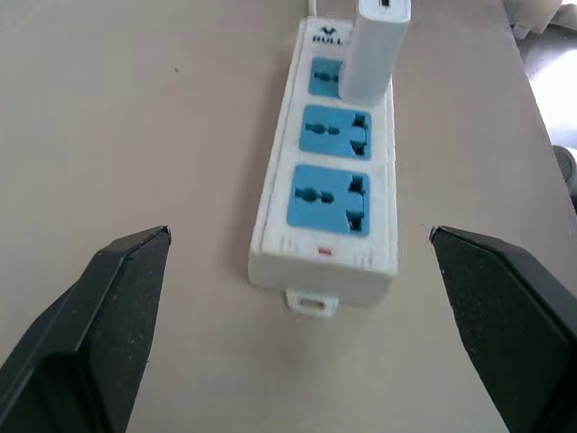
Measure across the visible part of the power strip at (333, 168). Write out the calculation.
True span ≈ 5.7 cm
Edges: (270, 155), (395, 182)
Apparent span = √((395 − 270)² + (182 − 155)²) = 128 px
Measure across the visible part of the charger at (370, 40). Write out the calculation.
True span ≈ 2.2 cm
Edges: (351, 36), (400, 48)
Apparent span = √((400 − 351)² + (48 − 36)²) = 50 px
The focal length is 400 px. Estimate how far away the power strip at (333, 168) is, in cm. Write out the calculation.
Distance from the camera = focal length × true span / apparent span = 400 × 5.7 / 128 = 17.8 cm
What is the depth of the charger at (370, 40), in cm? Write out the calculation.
Distance from the camera = focal length × true span / apparent span = 400 × 2.2 / 50 = 17.6 cm
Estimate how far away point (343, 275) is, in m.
0.156
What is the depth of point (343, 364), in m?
0.164
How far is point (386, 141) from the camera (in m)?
0.188
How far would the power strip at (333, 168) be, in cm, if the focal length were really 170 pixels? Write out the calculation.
Distance from the camera = focal length × true span / apparent span = 170 × 5.7 / 128 = 7.6 cm
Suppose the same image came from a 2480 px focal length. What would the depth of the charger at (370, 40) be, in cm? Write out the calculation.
Distance from the camera = focal length × true span / apparent span = 2480 × 2.2 / 50 = 109.1 cm
